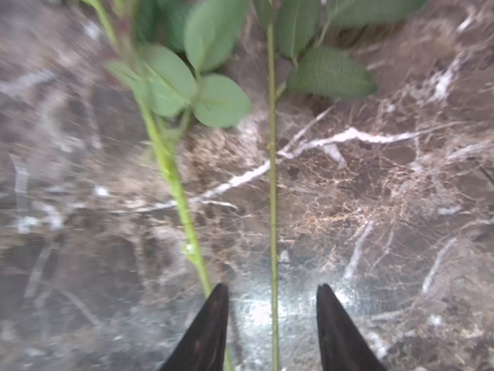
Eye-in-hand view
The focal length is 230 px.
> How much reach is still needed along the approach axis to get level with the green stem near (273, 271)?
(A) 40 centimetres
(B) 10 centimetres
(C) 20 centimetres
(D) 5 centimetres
(D)
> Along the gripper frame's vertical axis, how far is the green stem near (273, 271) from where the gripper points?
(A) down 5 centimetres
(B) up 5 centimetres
(A)
